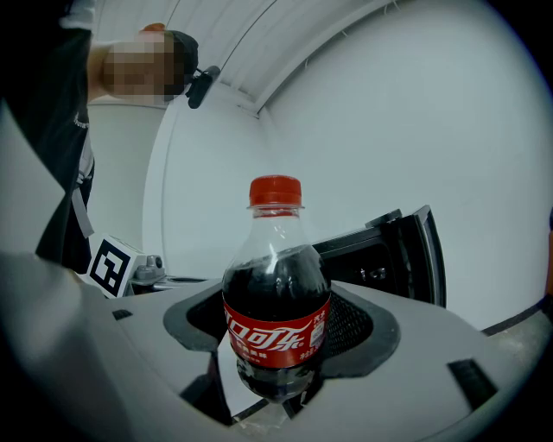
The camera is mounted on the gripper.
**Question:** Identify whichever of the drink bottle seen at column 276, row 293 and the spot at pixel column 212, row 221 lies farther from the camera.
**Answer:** It would be the spot at pixel column 212, row 221.

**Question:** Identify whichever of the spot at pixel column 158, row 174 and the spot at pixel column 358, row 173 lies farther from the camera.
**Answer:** It would be the spot at pixel column 358, row 173.

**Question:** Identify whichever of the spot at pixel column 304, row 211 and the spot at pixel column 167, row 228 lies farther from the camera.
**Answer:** It would be the spot at pixel column 304, row 211.

